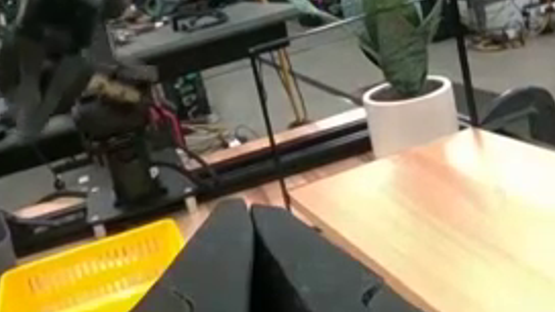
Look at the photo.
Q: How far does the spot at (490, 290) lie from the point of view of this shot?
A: The camera is 17.4 inches from the spot at (490, 290).
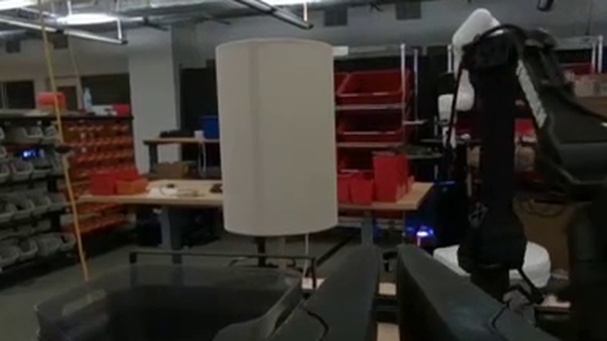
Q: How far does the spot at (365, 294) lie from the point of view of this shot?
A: The camera is 3.1 inches from the spot at (365, 294).
